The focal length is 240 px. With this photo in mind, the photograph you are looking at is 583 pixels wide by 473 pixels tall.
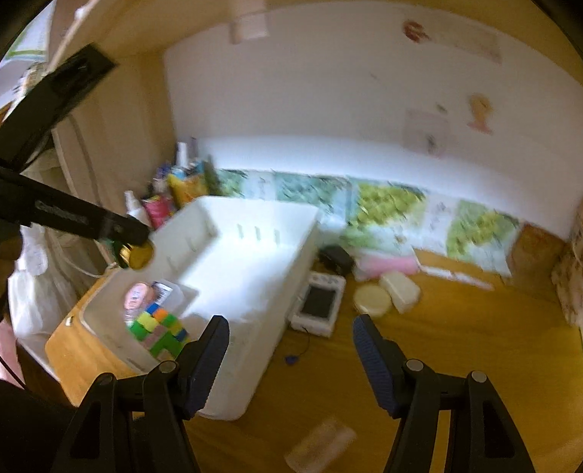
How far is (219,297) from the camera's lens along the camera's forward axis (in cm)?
33.4

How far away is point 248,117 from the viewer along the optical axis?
42.4cm

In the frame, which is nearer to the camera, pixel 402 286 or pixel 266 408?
pixel 266 408

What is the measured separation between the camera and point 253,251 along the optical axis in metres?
0.416

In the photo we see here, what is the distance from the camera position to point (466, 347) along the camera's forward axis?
0.222 metres

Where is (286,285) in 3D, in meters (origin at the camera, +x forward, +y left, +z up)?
(0.251, 0.006, -0.053)

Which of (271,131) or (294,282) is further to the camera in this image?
(271,131)

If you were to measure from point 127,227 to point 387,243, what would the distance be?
401 millimetres

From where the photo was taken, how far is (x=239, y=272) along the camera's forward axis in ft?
1.230

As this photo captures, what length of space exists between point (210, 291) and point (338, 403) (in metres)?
0.245

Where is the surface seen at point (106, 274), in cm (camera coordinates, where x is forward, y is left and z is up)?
(39.5, 40.7, -7.2)

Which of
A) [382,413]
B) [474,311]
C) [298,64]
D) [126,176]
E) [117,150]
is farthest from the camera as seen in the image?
[126,176]

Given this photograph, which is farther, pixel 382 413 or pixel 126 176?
pixel 126 176

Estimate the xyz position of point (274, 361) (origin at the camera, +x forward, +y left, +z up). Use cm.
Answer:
(24.6, 2.0, -14.4)

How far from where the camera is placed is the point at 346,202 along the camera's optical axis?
44.6 cm

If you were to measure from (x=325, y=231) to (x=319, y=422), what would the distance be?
33.9 cm

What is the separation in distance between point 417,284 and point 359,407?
0.693 ft

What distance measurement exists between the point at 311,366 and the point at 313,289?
103 mm

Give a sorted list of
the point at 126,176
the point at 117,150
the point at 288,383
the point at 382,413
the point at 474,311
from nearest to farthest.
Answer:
the point at 382,413
the point at 288,383
the point at 474,311
the point at 117,150
the point at 126,176

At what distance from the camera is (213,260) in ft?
1.325

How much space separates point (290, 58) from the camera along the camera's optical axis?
326 millimetres

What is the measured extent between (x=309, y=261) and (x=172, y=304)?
0.214 metres

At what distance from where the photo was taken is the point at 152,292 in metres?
0.292
